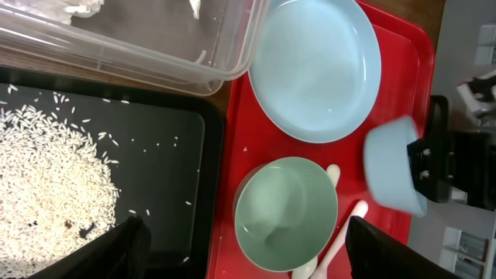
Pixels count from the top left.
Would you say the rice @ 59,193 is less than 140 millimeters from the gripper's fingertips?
No
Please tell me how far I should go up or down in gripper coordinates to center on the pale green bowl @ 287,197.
Down: 124 millimeters
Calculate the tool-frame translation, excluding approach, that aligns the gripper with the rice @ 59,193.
Left: 170 millimeters / down: 69 millimeters
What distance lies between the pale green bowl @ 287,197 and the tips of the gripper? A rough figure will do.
218 millimeters
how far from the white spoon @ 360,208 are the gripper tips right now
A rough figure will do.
296 millimeters
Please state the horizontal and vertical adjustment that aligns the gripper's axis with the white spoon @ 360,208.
Right: 153 millimeters / down: 162 millimeters
